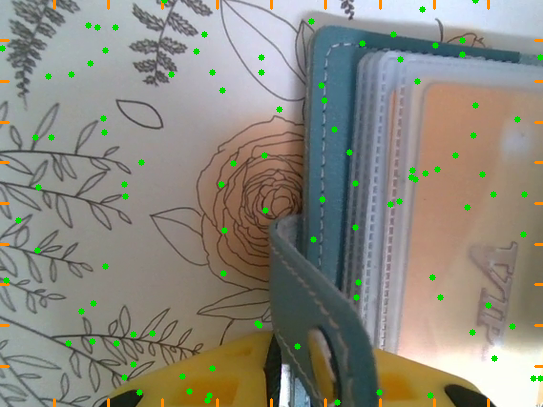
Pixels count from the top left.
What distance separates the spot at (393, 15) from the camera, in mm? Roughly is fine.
about 86 mm
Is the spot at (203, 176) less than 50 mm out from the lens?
no
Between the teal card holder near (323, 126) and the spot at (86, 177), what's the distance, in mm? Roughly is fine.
about 49 mm
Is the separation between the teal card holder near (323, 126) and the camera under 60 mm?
no
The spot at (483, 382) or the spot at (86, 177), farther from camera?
the spot at (483, 382)
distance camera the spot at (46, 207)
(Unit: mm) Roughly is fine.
about 74 mm
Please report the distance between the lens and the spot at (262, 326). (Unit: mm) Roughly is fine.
about 91 mm
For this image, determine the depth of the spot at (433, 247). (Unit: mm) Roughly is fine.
about 83 mm
